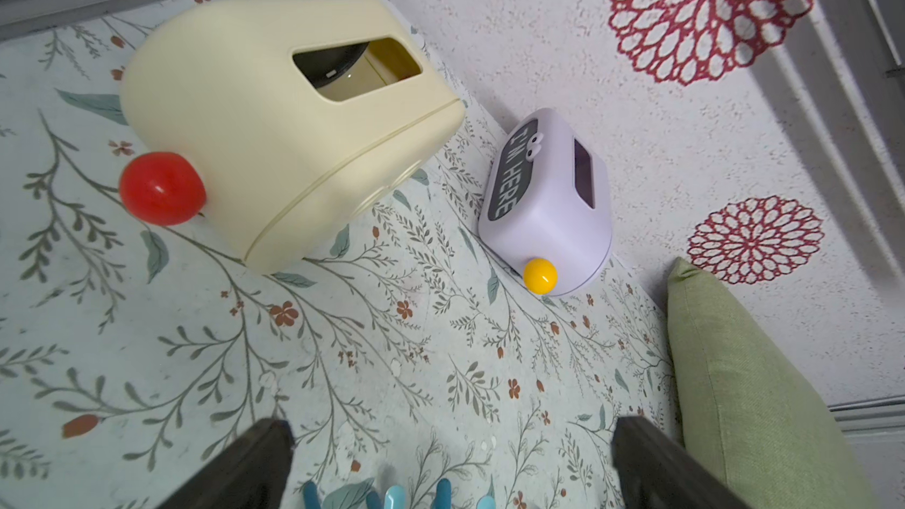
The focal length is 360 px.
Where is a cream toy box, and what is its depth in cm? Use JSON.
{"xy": [284, 125], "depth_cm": 15.6}
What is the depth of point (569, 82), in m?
0.490
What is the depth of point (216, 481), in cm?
7.0
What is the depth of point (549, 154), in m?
0.343
